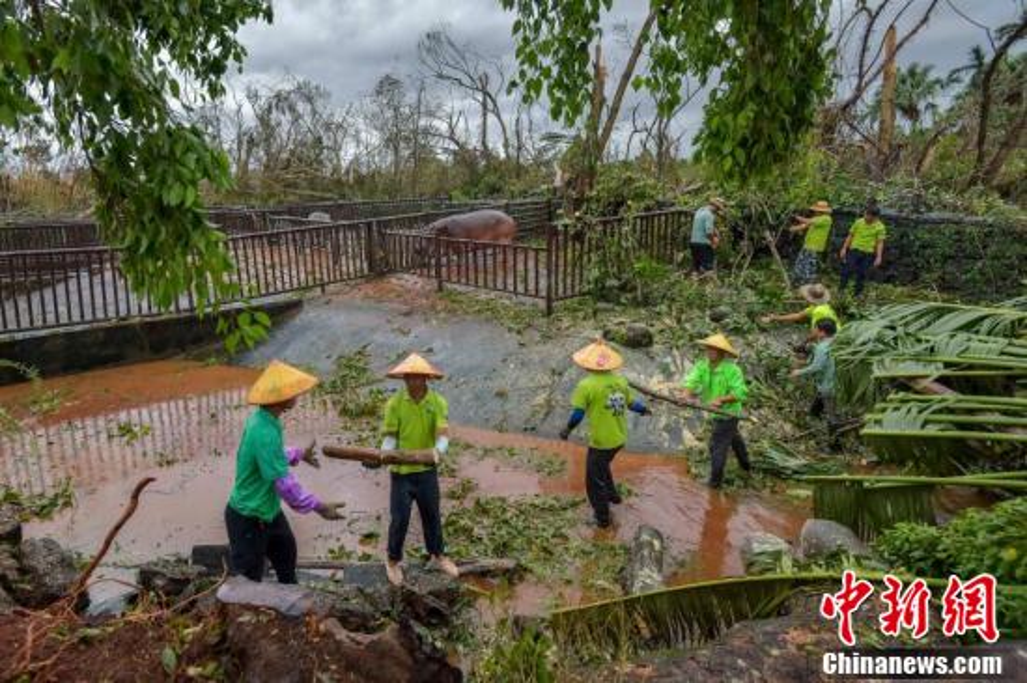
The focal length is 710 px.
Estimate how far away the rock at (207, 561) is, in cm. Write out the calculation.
Edges: (189, 559), (228, 559)
Real size ~ 27.7 cm
Size in the image = 228 - 189 = 39 px
Distance = focal length * real size / size in the image = 710 * 27.7 / 39 = 504.3 cm
